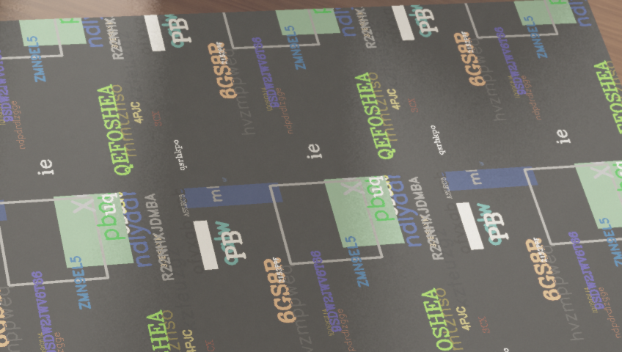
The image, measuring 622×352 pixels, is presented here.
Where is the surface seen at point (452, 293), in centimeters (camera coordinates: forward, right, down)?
(69.7, 4.7, 3.9)

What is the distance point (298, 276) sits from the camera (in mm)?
688

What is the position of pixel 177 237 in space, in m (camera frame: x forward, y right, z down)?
(0.688, -0.044, 0.020)

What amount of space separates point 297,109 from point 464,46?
0.243 feet

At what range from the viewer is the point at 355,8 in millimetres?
767

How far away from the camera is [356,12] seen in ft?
2.514

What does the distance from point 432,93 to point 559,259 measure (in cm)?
7.9

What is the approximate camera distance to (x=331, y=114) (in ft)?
2.408

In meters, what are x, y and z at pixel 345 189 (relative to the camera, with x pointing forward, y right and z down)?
(0.715, 0.012, 0.005)

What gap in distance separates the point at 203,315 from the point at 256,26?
0.128 meters

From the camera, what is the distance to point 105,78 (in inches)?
28.46

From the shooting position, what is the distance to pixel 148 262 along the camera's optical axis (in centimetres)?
68.0

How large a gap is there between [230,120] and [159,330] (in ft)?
0.301

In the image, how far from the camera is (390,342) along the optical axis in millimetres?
680

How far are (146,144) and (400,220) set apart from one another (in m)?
0.090

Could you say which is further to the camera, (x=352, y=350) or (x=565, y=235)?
(x=565, y=235)

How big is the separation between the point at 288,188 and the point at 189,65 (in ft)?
0.198

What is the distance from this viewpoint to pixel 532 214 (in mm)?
725

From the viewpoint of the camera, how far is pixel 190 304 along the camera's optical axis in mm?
673

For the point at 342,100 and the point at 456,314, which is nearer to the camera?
the point at 456,314

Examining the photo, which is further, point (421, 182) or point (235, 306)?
point (421, 182)
